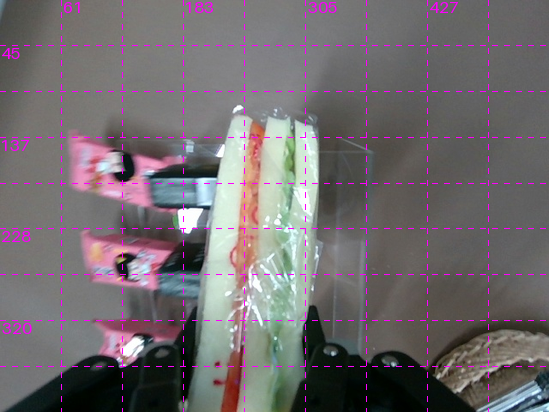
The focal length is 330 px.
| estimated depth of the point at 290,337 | 127 mm. |
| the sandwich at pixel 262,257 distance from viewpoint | 140 mm. |
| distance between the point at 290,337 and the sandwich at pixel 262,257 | 34 mm. |
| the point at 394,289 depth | 396 mm. |
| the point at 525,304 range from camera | 386 mm. |
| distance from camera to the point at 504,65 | 325 mm. |
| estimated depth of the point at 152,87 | 361 mm. |
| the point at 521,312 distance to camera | 389 mm. |
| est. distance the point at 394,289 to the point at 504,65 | 265 mm. |
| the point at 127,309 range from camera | 437 mm. |
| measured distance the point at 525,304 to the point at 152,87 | 496 mm. |
